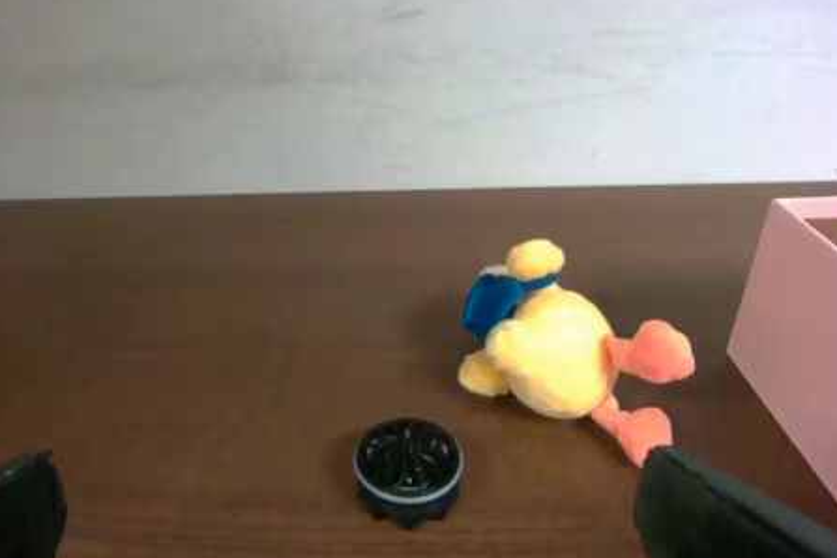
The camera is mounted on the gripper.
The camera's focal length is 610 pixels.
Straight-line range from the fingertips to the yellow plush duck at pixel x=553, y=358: twenty-three centimetres.
